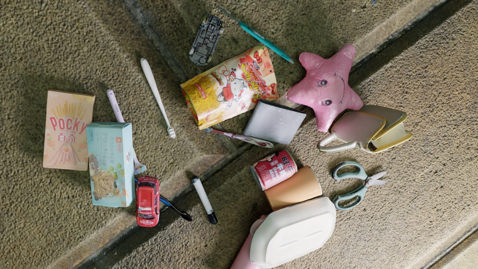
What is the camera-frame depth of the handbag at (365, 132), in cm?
77.4
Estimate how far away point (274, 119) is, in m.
0.772
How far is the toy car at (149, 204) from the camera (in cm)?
74.8
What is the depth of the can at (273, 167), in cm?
79.8
